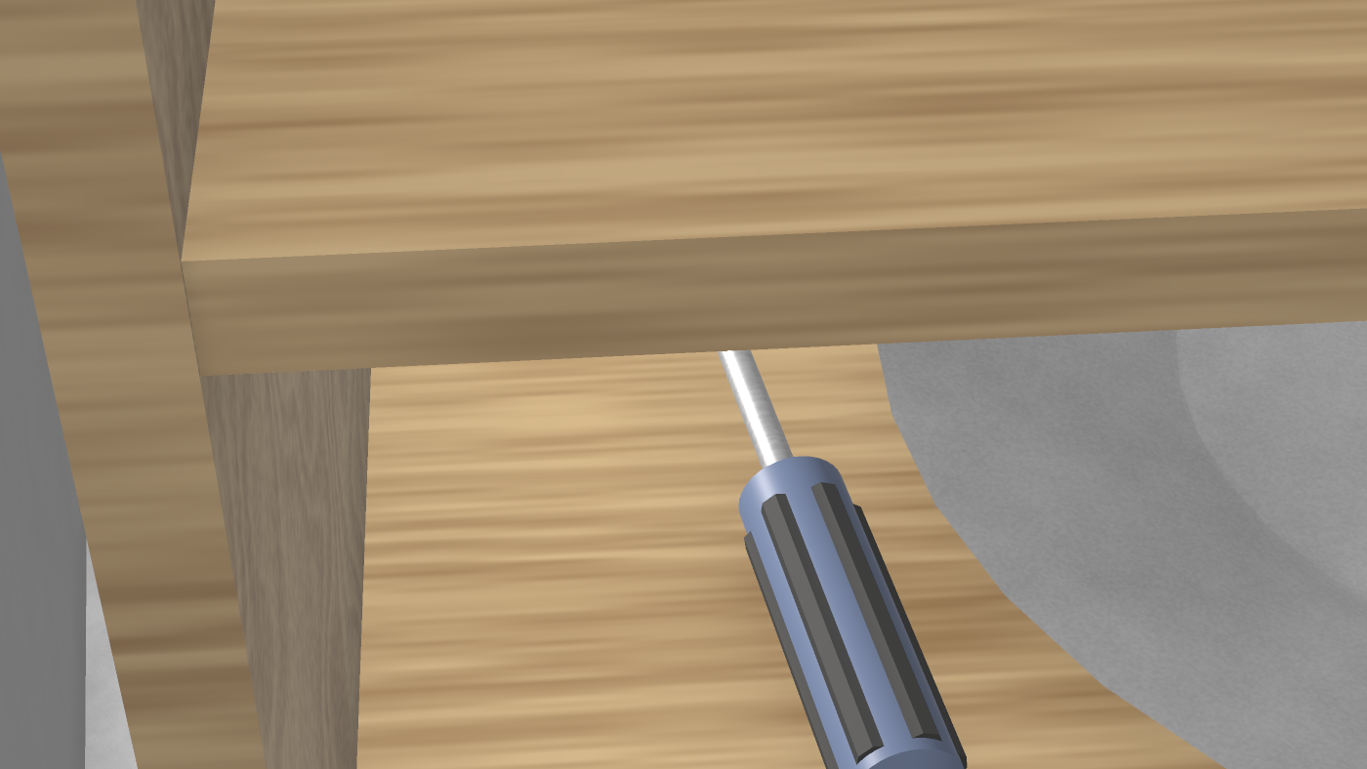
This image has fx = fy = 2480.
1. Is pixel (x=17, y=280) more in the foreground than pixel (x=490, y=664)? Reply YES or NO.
NO.
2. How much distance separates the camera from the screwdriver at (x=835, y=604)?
~35.5 cm.
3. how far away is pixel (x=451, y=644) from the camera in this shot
~37.3 cm.
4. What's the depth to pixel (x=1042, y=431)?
~39.1 cm.
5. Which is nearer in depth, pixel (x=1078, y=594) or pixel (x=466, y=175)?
Pixel (x=466, y=175).
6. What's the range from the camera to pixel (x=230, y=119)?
~22.3 cm.
